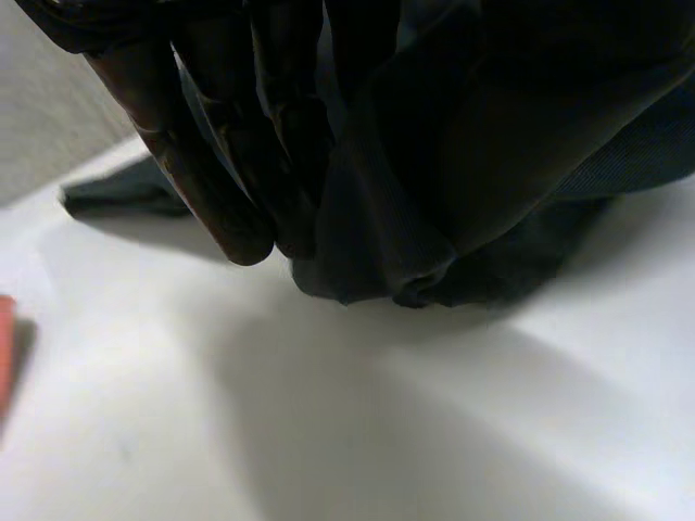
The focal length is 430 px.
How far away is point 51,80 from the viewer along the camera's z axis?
19.79 inches

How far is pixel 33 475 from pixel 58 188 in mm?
470

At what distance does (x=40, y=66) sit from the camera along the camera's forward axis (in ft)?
1.613

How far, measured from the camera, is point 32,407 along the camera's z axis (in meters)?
0.165

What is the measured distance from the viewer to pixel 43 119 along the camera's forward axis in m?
0.509

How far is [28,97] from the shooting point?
1.618 ft

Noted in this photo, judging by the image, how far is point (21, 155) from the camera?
50.5cm

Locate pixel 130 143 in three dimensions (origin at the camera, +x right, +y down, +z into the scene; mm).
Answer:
(-285, -158, 555)

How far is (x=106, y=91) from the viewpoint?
542mm

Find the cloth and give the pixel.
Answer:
(490, 163)

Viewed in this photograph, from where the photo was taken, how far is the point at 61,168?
1.755 feet

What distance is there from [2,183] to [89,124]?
122 mm

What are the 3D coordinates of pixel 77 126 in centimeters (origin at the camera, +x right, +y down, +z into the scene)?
(-34.2, -17.4, 53.4)
